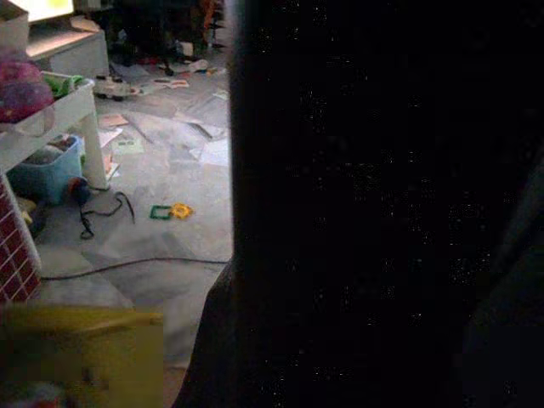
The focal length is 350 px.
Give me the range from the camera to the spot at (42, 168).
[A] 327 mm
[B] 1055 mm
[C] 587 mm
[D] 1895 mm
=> B
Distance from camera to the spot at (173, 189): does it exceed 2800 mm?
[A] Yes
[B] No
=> B
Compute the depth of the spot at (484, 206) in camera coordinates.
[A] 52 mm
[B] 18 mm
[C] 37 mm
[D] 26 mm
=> A
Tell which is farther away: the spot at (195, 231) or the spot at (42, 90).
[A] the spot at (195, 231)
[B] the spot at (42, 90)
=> A
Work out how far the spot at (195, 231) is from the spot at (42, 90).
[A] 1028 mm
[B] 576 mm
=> B
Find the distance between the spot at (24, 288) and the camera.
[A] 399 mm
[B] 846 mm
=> B
